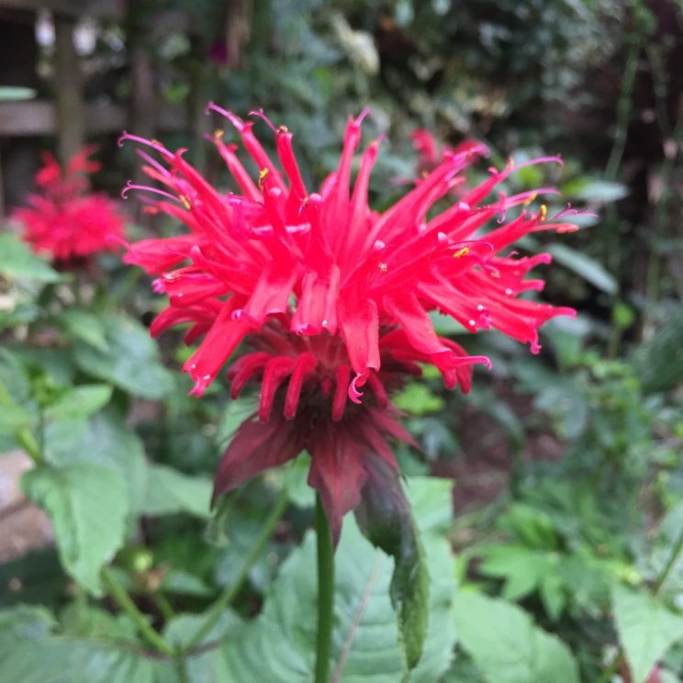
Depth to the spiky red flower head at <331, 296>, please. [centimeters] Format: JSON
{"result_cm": 15.0}
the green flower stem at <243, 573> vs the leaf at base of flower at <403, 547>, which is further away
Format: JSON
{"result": "green flower stem"}
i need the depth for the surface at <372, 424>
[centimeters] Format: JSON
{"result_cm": 15.6}
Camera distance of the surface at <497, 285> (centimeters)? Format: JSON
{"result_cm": 15.7}
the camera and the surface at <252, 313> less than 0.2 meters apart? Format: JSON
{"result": true}
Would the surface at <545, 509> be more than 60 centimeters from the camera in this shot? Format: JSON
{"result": false}
